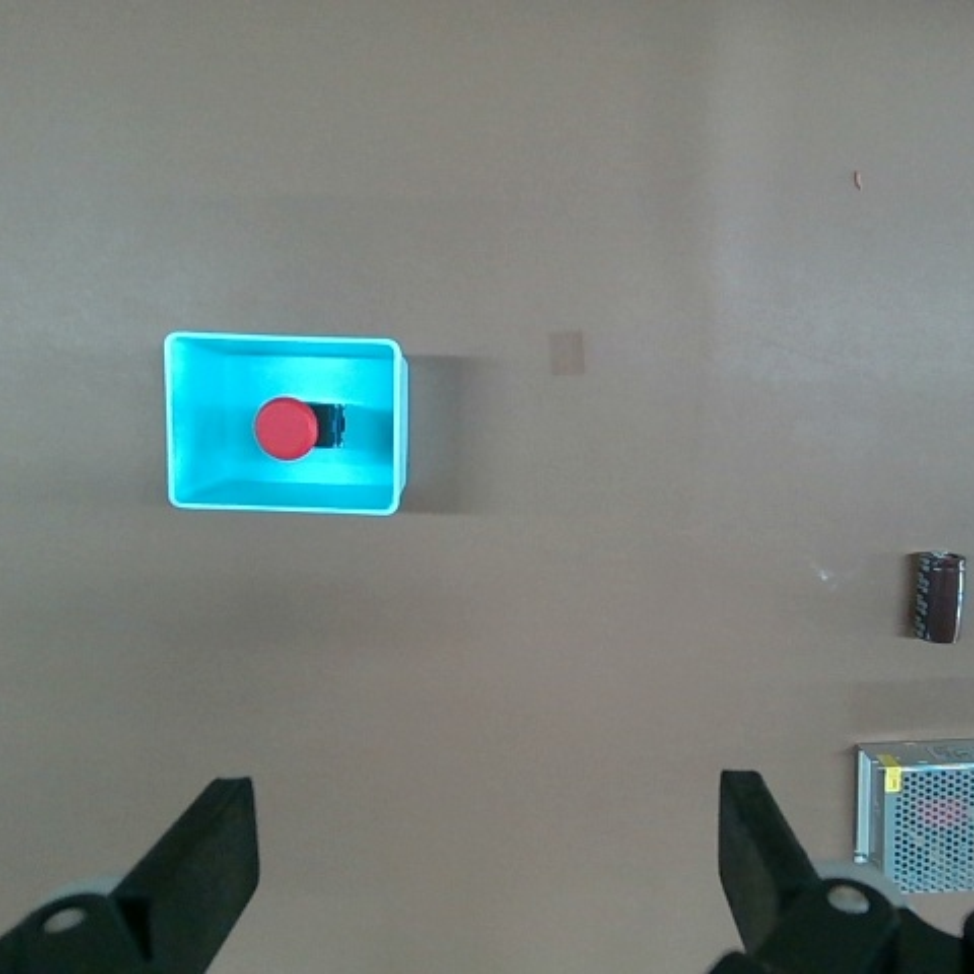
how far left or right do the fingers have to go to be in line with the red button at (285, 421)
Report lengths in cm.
14.8 centimetres to the left
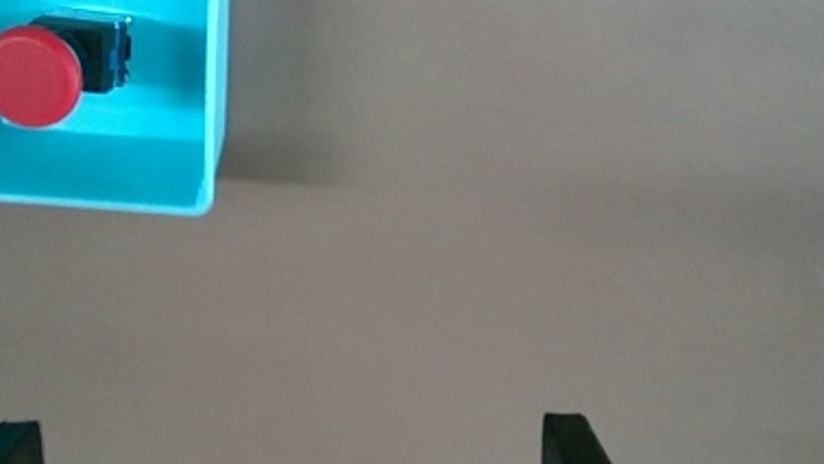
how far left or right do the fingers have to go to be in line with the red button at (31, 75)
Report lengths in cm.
11.0 centimetres to the left
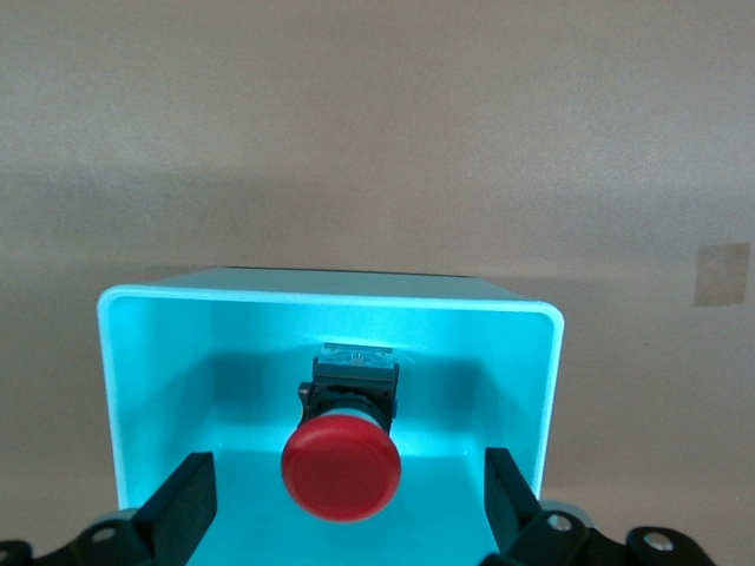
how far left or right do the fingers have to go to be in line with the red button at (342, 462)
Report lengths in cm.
0.2 centimetres to the left
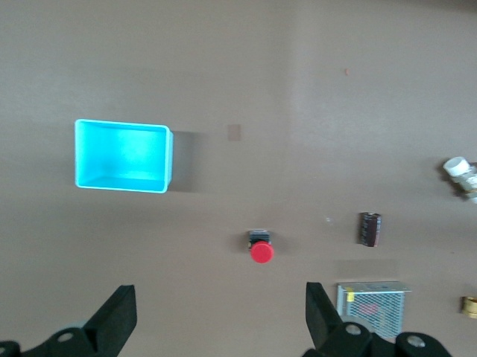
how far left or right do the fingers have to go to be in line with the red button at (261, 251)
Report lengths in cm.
4.5 centimetres to the right
